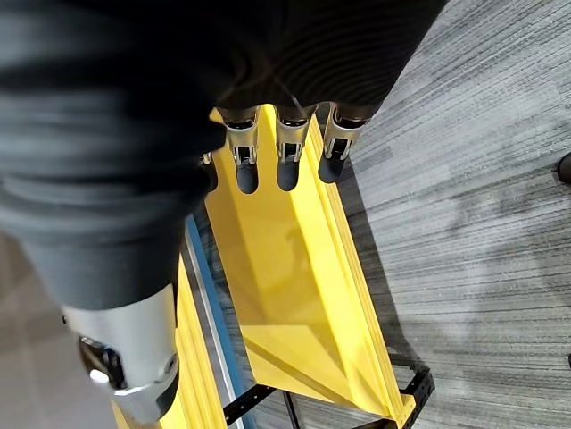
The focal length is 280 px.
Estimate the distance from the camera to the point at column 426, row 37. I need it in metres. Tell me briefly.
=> It's about 0.536m away.
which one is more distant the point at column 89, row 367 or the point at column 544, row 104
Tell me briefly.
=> The point at column 544, row 104 is farther.
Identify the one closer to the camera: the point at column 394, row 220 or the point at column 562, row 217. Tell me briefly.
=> Going with the point at column 562, row 217.
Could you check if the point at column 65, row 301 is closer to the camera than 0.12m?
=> yes
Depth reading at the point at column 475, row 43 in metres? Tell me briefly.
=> That's 0.487m.
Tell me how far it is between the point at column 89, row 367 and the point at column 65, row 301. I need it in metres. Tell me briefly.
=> The distance is about 0.021m.
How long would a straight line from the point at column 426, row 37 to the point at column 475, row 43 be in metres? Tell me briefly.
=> About 0.088m.
